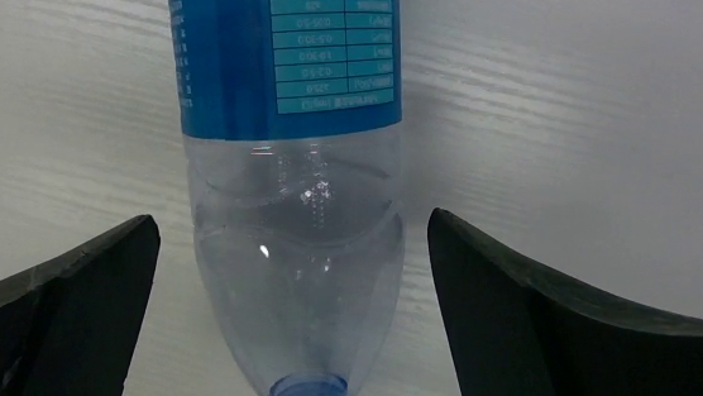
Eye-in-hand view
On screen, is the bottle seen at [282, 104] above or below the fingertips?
above

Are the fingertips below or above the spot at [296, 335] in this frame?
above

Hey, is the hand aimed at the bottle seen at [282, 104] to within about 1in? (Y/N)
N

